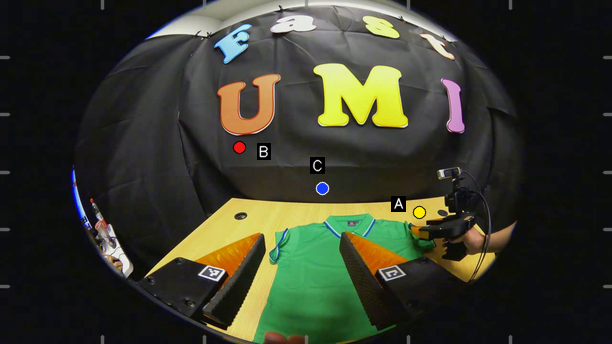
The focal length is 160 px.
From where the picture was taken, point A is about 447 mm away.
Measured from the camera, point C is 589 mm away.
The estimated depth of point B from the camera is 575 mm.
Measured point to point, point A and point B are 772 mm apart.
